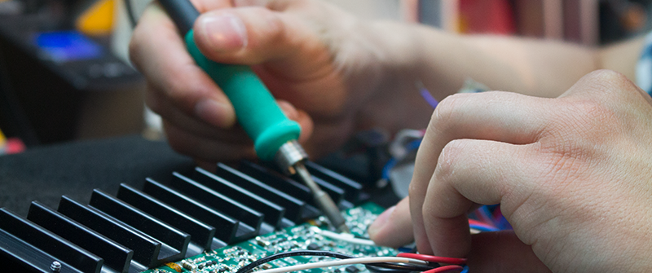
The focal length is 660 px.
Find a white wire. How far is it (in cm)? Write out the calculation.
Pixel: (343, 236)
Opposite edges: (310, 228), (375, 244)
Apparent size = √((375 − 310)² + (244 − 228)²) = 67 px
Real size ≈ 2.4 cm
Distance = focal length × real size / apparent size = 660 × 2.4 / 67 = 23.6 cm
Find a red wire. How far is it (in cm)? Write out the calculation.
Pixel: (434, 258)
Opposite edges: (396, 255), (465, 261)
Apparent size = √((465 − 396)² + (261 − 255)²) = 69 px
Real size ≈ 2.2 cm
Distance = focal length × real size / apparent size = 660 × 2.2 / 69 = 21.0 cm
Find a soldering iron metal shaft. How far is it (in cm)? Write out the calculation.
Pixel: (322, 199)
Opposite edges: (282, 145), (346, 232)
Apparent size = √((346 − 282)² + (232 − 145)²) = 108 px
Real size ≈ 4.3 cm
Distance = focal length × real size / apparent size = 660 × 4.3 / 108 = 26.3 cm
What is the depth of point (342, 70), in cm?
36.1
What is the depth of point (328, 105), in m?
0.363
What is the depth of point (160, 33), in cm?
31.6
